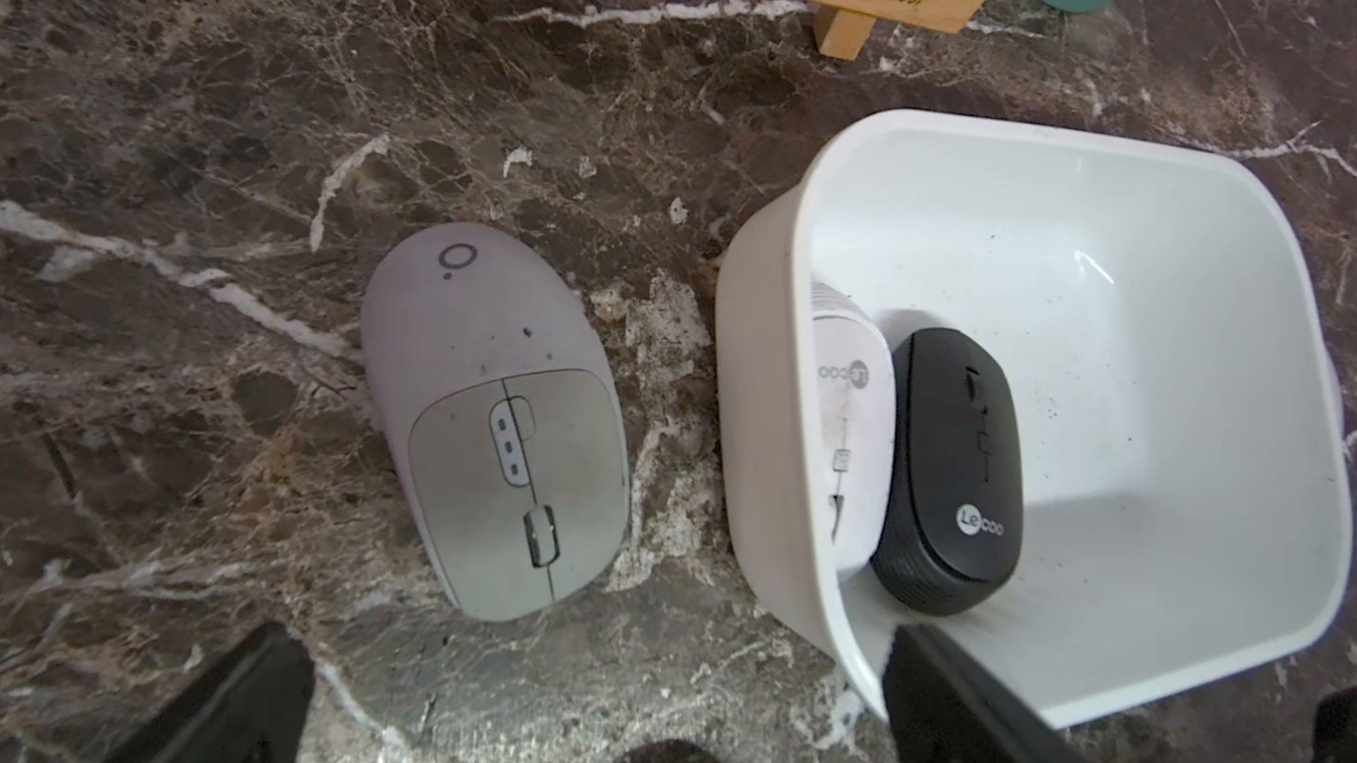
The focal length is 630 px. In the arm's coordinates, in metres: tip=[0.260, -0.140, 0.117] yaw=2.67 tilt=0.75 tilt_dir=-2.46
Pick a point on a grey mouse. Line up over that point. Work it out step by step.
Grey mouse: at (497, 419)
Where the gripper would land: (493, 564)
Gap right in the picture ≈ -0.003 m
Gap up in the picture ≈ 0.034 m
Picture right, in the arm's axes = (cos(yaw), sin(yaw)) = (cos(2.67), sin(2.67)) = (-0.891, 0.454)
Picture up, in the arm's axes = (-sin(yaw), cos(yaw)) = (-0.454, -0.891)
Move = gap right × picture right + gap up × picture up = -0.003 × (-0.891, 0.454) + 0.034 × (-0.454, -0.891) = (-0.013, -0.032) m
New position = tip + move = (0.260, -0.140) + (-0.013, -0.032) = (0.247, -0.172) m
Length of the move = √((-0.013)² + (-0.032)²) = 0.035 m
Lined up before moving (within 0.02 m)? 0.035 ≥ 0.02, so no
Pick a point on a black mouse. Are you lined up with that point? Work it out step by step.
Black mouse: at (947, 466)
Where the gripper would land: (493, 564)
Gap right in the picture ≈ 0.155 m
Gap up in the picture ≈ 0.020 m
Picture right, in the arm's axes = (cos(yaw), sin(yaw)) = (cos(2.67), sin(2.67)) = (-0.891, 0.454)
Picture up, in the arm's axes = (-sin(yaw), cos(yaw)) = (-0.454, -0.891)
Move = gap right × picture right + gap up × picture up = 0.155 × (-0.891, 0.454) + 0.020 × (-0.454, -0.891) = (-0.147, 0.053) m
New position = tip + move = (0.260, -0.140) + (-0.147, 0.053) = (0.113, -0.087) m
Length of the move = √((-0.147)² + 0.053²) = 0.156 m
Lined up (within 0.02 m)? 0.156 ≥ 0.02, so no
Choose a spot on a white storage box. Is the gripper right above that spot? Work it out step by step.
White storage box: at (774, 438)
Where the gripper would land: (493, 564)
Gap right in the picture ≈ 0.070 m
Gap up in the picture ≈ 0.029 m
Picture right, in the arm's axes = (cos(yaw), sin(yaw)) = (cos(2.67), sin(2.67)) = (-0.891, 0.454)
Picture up, in the arm's axes = (-sin(yaw), cos(yaw)) = (-0.454, -0.891)
Move = gap right × picture right + gap up × picture up = 0.070 × (-0.891, 0.454) + 0.029 × (-0.454, -0.891) = (-0.076, 0.006) m
New position = tip + move = (0.260, -0.140) + (-0.076, 0.006) = (0.184, -0.134) m
Length of the move = √((-0.076)² + 0.006²) = 0.076 m
Lined up (within 0.02 m)? 0.076 ≥ 0.02, so no
